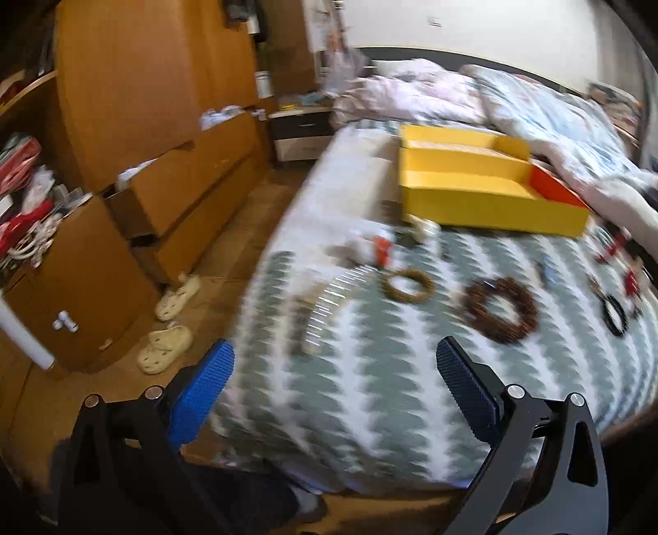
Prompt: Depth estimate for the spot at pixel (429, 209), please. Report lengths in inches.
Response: Approximately 12.8 inches.

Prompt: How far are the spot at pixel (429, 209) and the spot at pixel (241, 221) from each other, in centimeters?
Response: About 116.1 centimeters apart.

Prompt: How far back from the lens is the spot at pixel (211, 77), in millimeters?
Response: Depth: 926 millimeters.

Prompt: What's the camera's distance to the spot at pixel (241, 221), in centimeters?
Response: Roughly 129.5 centimeters from the viewpoint.

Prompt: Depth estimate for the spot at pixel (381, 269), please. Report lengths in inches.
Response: Roughly 11.4 inches from the viewpoint.

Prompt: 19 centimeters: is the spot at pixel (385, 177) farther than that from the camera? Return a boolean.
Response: True

